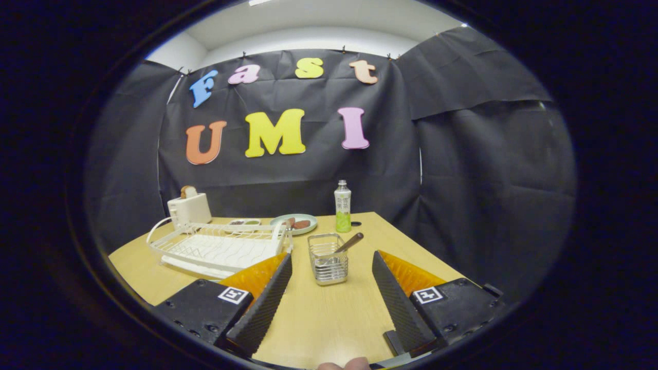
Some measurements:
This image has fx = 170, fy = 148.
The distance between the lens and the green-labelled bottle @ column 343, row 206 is 58 cm.
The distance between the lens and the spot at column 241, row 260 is 34 cm.
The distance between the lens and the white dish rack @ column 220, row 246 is 39 cm.
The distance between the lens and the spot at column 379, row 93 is 86 cm.
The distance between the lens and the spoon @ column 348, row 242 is 29 cm.
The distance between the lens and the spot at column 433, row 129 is 77 cm.
